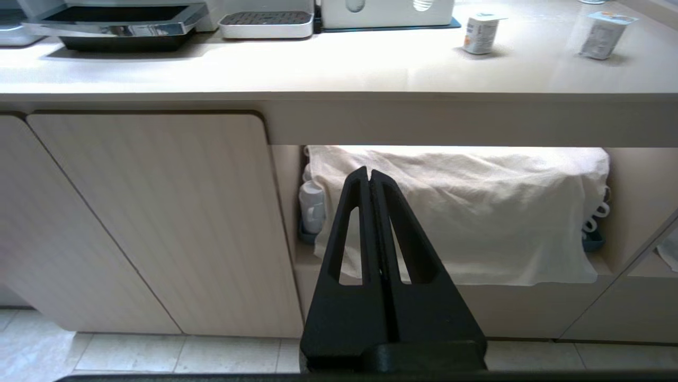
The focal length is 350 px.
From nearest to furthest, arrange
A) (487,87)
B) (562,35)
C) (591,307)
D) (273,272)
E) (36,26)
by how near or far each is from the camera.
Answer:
(487,87) < (36,26) < (562,35) < (273,272) < (591,307)

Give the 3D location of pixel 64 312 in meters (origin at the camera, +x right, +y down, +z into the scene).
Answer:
(-0.888, 0.378, 1.101)

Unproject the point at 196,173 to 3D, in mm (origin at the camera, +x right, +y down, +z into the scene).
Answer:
(-269, -40, 644)

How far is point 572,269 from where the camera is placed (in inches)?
33.60

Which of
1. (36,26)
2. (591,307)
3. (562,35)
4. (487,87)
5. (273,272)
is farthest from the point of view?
(591,307)

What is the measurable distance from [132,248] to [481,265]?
863mm

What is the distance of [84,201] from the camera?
71.7cm

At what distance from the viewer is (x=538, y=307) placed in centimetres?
97.6

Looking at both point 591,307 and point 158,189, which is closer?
point 158,189

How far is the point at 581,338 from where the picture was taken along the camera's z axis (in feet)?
3.602

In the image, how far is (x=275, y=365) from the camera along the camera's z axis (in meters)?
1.105

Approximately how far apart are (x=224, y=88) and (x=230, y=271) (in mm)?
497

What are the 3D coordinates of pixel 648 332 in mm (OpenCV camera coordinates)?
(955, 427, 1059)

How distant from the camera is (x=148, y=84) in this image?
1.851 ft

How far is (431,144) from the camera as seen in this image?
59.8cm

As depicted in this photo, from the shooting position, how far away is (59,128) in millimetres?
587

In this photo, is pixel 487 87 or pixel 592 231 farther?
pixel 592 231

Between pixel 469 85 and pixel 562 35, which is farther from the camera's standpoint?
pixel 562 35

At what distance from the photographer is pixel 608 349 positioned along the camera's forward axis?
1108 mm

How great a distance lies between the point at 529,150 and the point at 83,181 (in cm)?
100.3

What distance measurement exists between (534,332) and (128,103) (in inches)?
48.84

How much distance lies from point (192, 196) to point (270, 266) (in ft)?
0.872

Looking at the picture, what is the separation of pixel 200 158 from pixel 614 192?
966 mm
